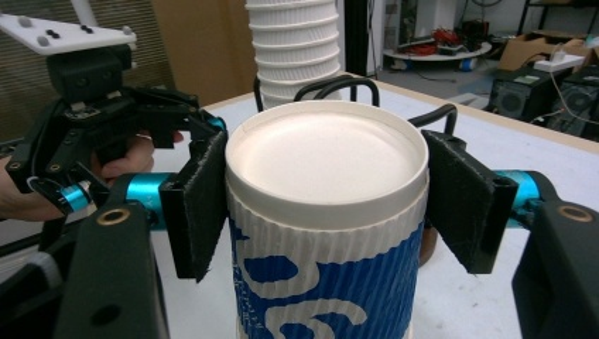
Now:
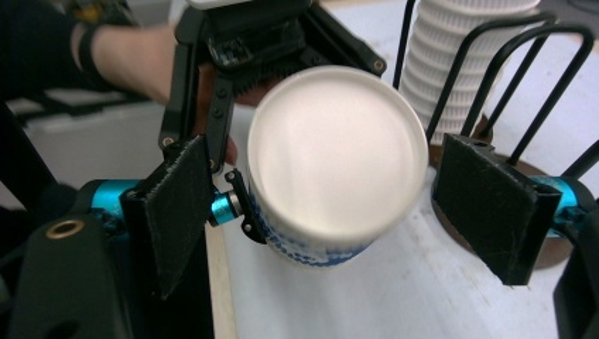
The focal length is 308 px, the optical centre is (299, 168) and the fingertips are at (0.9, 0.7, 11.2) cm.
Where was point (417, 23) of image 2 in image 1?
[264, 101]
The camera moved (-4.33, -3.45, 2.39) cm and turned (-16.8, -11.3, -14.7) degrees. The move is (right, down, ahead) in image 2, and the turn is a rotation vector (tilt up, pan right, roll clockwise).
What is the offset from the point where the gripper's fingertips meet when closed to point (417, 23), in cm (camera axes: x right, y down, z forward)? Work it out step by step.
In image 1: (264, 101)
Lens distortion: small
With the camera's turn undone = (264, 101) rotated by (16.8, 11.3, 14.7) degrees = (357, -2)
Disparity in x = 357 - 417 = -60 px
Pixels from centre = 357 - 299 = 58 px
Depth = (focal length × move right - pixels from centre × move ahead) / disparity = (308 × (-4.33) - 58 × 2.39) / (-60) = (-1333.64 - 138.62) / (-60) = -1472.26 / (-60) = 24.5 cm
Right of the camera ≈ 9.5 cm
Down from the camera ≈ -11.7 cm
From the fingertips = (right, down, depth) - fingertips = (9.5, -11.7, 24.5) - (0.9, 0.7, 11.2) = (8.6, -12.4, 13.3) cm
Between the fingers? no
